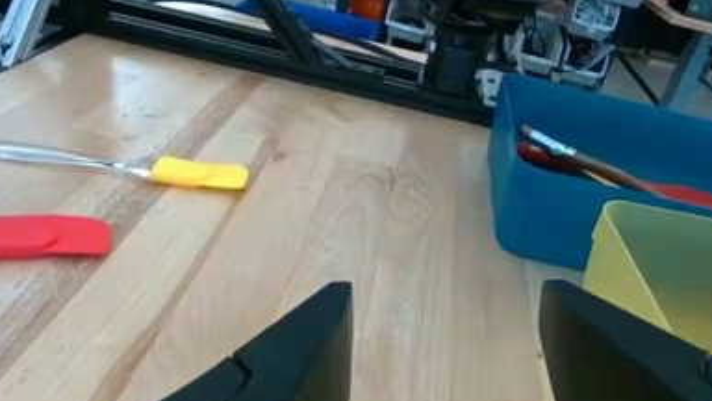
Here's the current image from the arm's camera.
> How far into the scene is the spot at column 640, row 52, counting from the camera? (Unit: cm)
Looks like 337.2 cm.
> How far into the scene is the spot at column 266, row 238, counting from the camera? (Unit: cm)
Looks like 36.3 cm.
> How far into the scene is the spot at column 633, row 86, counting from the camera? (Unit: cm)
Looks like 326.6 cm.
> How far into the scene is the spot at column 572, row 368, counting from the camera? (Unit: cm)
Looks like 9.0 cm.
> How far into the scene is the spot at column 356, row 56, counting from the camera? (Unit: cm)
Looks like 61.9 cm.
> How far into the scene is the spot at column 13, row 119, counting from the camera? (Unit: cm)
Looks like 43.0 cm.
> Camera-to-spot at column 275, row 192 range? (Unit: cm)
40.9 cm or so.
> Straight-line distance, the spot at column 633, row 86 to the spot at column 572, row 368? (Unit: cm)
The distance is about 357.9 cm.
